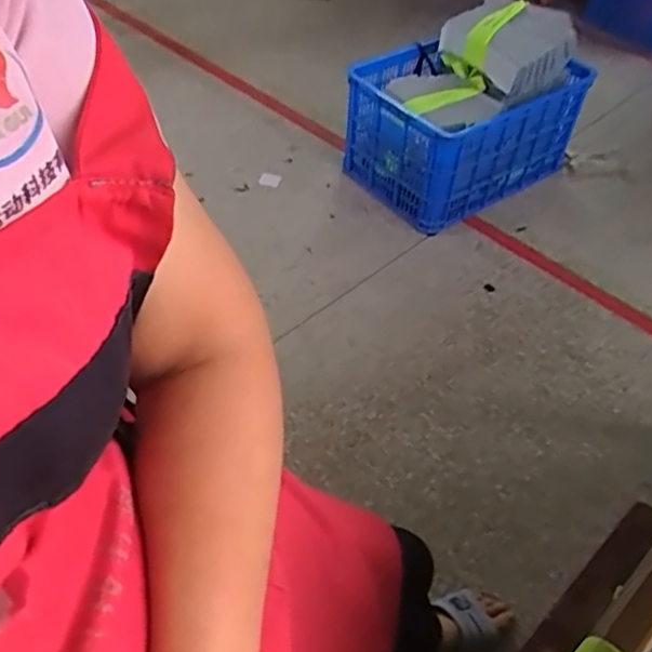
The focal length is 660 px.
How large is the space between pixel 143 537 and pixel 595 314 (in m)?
1.593

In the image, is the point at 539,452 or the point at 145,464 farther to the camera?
the point at 539,452

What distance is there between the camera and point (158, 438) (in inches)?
12.82

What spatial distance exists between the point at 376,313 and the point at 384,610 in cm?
106.0

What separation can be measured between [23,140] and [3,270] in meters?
0.040

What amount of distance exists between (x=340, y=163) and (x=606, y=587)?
1237 mm

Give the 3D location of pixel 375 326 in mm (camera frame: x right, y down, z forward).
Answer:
(118, 0, 1578)

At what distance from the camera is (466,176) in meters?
1.633

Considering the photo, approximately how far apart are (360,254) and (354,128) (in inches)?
13.71

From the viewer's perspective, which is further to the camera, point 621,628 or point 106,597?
point 621,628

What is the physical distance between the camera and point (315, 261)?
167.9 cm

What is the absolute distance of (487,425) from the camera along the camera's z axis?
140.3 centimetres

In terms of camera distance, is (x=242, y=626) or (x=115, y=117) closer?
(x=115, y=117)

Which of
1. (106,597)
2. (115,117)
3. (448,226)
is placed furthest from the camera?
(448,226)

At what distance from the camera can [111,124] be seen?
0.790 ft

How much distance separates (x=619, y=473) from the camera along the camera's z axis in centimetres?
134.6

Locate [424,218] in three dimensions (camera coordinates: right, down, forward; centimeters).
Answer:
(24.7, -26.9, 167.0)

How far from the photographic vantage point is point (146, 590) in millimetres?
302

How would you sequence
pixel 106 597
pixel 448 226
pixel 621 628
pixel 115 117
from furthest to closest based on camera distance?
pixel 448 226
pixel 621 628
pixel 106 597
pixel 115 117

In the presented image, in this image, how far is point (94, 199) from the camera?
0.230 metres

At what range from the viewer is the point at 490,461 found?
4.341 feet

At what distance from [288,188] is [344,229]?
0.224 metres

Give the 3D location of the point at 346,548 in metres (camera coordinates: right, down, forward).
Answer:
(0.017, 0.188, 0.562)
